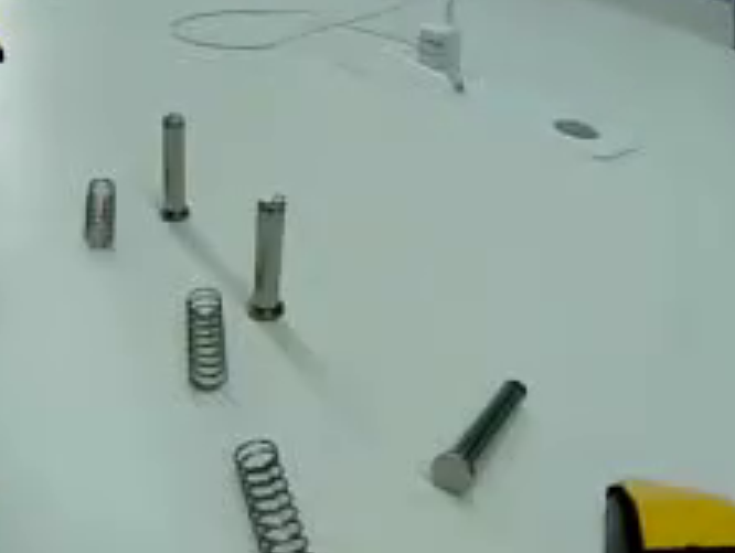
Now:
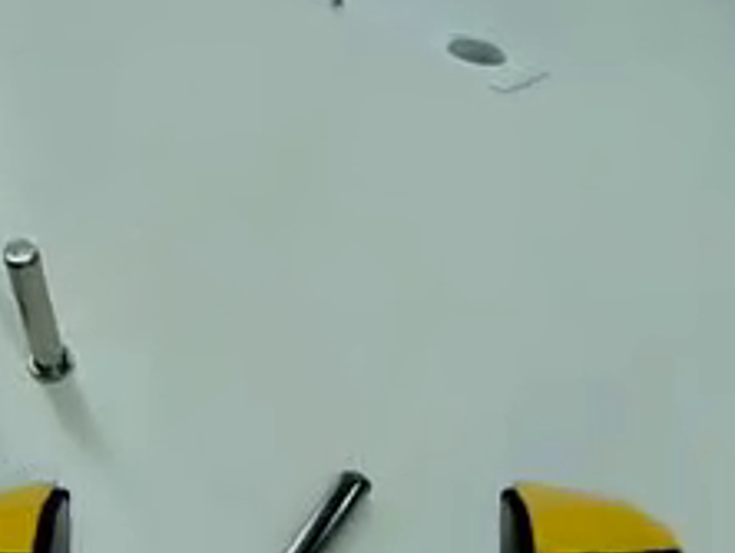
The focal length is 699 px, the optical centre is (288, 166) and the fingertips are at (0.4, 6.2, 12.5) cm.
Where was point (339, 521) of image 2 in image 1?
[508, 411]
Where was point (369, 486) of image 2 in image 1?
[525, 395]
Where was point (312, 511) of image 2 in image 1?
[487, 400]
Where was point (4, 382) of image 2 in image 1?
[227, 321]
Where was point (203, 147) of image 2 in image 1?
[367, 179]
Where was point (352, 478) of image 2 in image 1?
[516, 385]
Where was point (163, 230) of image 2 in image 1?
[343, 230]
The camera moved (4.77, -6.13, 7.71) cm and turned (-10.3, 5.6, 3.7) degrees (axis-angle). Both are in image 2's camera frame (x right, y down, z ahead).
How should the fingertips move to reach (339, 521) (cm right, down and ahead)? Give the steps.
Same point in image 1: (508, 411)
Lens distortion: noticeable, but triangulation still works here
Corrected for the turn = (508, 411) rotated by (10.3, -5.6, -3.7) degrees = (438, 261)
Shift in y = 261 − 521 = -260 px
Pixels from centre = 261 − 166 = 95 px
Depth = (focal length × move down − pixels from centre × move ahead) ÷ shift = (699 × (-6.13) − 95 × 7.71) ÷ (-260) = (-4284.87 − 732.45) ÷ (-260) = -5017.32 ÷ (-260) = 19.3 cm
Right of the camera ≈ 1.6 cm
Down from the camera ≈ 10.8 cm
Offset = (right, down, depth) − fingertips = (1.6, 10.8, 19.3) − (0.4, 6.2, 12.5) = (1.2, 4.6, 6.8) cm
Between the fingers? no
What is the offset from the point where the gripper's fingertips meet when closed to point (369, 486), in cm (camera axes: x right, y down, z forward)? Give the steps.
Same point in image 1: (525, 395)
Lens distortion: noticeable, but triangulation still works here
Corrected for the turn = (525, 395) rotated by (10.3, -5.6, -3.7) degrees = (453, 246)
Shift in y = 246 − 486 = -240 px
Pixels from centre = 246 − 166 = 80 px
Depth = (focal length × move down − pixels from centre × move ahead) ÷ shift = (699 × (-6.13) − 80 × 7.71) ÷ (-240) = (-4284.87 − 616.8) ÷ (-240) = -4901.67 ÷ (-240) = 20.4 cm
Right of the camera ≈ 2.6 cm
Down from the camera ≈ 10.1 cm
Offset = (right, down, depth) − fingertips = (2.6, 10.1, 20.4) − (0.4, 6.2, 12.5) = (2.2, 3.9, 7.9) cm
Between the fingers? no
